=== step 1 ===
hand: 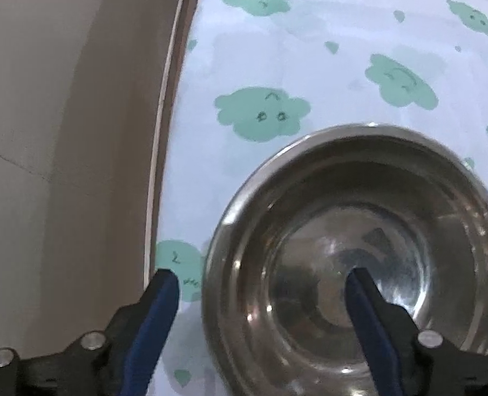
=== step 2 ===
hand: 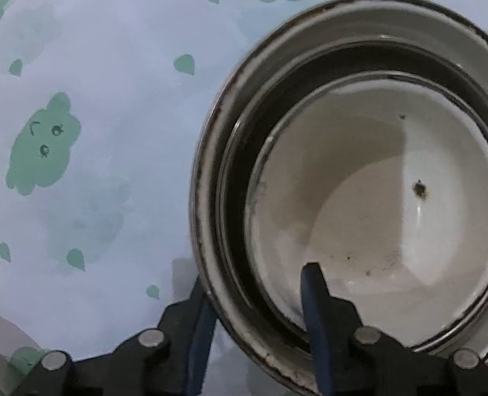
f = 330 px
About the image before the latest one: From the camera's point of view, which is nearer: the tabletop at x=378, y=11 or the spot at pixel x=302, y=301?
The spot at pixel x=302, y=301
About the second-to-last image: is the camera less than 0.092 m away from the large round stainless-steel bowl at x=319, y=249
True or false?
False
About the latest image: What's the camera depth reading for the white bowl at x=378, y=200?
0.148 m
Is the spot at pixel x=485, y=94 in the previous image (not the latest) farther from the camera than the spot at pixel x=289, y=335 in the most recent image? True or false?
True
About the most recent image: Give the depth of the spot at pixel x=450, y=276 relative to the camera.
0.137 m
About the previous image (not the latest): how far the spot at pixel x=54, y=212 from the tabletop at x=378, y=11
0.500 m
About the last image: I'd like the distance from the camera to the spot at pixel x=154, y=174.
0.170 m
